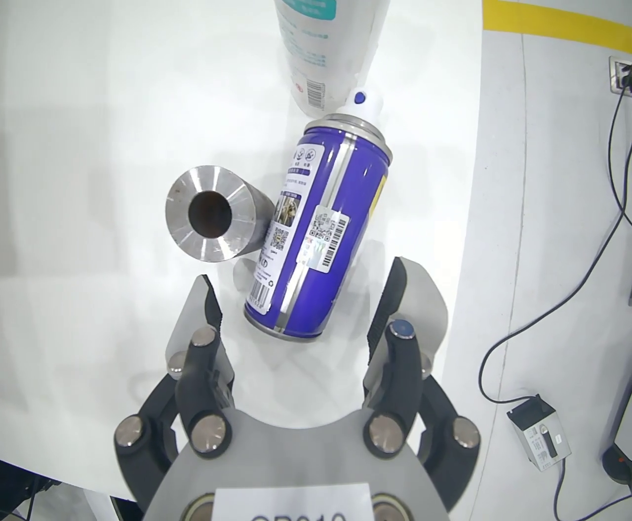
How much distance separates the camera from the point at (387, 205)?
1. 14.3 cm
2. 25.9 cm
1
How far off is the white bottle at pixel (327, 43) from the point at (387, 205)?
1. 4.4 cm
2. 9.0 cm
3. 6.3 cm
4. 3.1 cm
2
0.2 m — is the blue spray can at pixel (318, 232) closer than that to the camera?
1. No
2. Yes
2
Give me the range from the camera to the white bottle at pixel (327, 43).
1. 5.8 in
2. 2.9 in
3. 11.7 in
2
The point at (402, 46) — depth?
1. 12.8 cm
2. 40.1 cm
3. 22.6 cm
1
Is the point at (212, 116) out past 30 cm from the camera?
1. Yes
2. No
2
